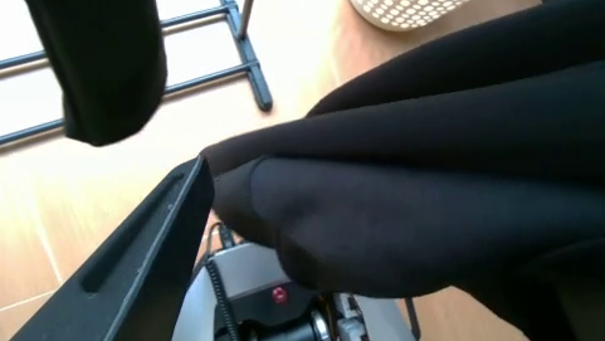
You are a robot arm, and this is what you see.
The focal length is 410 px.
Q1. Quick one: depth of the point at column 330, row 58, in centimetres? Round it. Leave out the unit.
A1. 116

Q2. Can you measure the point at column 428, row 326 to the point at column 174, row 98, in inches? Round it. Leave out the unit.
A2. 38

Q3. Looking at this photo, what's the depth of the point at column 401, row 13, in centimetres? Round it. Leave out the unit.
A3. 105

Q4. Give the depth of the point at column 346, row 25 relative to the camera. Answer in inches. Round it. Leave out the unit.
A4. 46

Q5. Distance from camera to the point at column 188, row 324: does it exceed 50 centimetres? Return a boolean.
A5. True

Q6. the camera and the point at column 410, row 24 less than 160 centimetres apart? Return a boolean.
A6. True

